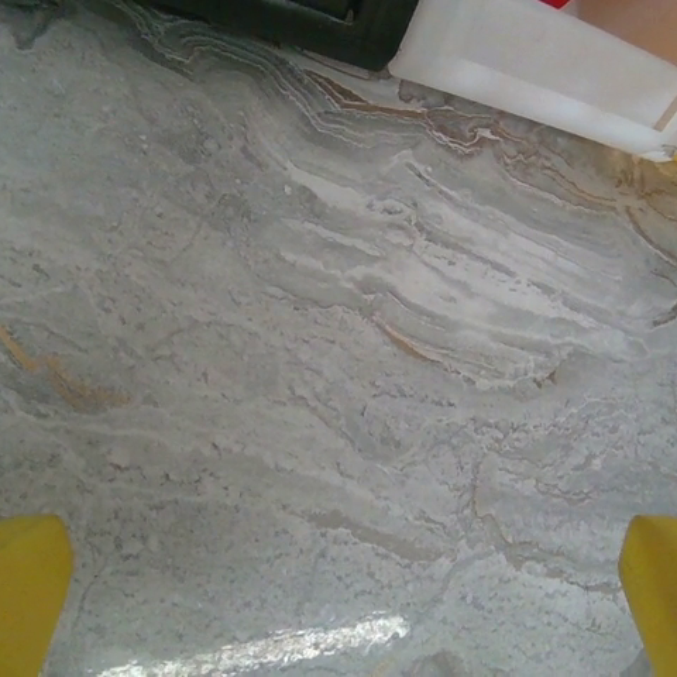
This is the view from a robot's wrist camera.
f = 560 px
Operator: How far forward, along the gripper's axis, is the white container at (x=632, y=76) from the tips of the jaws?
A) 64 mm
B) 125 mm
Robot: B
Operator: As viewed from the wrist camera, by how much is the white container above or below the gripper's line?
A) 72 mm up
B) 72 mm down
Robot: A
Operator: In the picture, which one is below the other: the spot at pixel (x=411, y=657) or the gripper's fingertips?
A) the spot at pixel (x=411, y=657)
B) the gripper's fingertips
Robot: A
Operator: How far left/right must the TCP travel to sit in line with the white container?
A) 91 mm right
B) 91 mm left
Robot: A
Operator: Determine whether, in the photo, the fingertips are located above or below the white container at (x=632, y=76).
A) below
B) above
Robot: A
